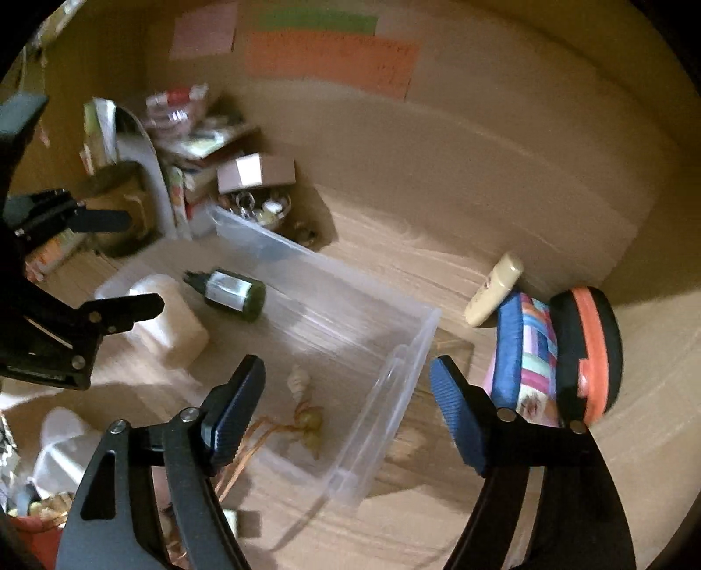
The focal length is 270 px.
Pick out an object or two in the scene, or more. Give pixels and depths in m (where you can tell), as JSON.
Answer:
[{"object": "shell string", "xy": [302, 408]}, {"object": "black-and-orange round case", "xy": [587, 351]}, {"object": "clear plastic bin", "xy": [412, 351]}, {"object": "table", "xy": [438, 259], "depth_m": 0.326}, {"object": "blue patchwork pouch", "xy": [526, 351], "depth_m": 0.213}, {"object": "cream lotion bottle", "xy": [495, 290], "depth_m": 0.264}]

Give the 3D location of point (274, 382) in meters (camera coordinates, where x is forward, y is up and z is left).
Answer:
(0.225, -0.080, 0.063)

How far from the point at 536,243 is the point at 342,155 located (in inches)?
9.72

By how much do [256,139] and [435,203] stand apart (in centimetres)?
24.5

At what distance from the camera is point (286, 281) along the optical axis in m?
0.277

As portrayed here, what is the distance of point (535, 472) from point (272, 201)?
437 millimetres

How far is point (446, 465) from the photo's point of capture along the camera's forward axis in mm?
195

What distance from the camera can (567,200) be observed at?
0.204 m

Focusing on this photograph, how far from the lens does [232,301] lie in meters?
0.230

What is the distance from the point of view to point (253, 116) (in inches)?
11.23

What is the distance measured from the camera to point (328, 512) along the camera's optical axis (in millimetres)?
158

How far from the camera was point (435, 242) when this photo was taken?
31.3 centimetres

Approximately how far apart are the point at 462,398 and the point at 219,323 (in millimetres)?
240

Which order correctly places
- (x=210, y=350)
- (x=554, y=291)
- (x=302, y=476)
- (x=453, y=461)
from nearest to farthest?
(x=302, y=476) < (x=453, y=461) < (x=210, y=350) < (x=554, y=291)

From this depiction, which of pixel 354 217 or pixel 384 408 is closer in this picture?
pixel 384 408

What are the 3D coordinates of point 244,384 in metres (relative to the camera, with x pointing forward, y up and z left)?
(0.087, -0.033, 0.036)

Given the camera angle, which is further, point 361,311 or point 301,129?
point 301,129

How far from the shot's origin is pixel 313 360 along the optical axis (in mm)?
248
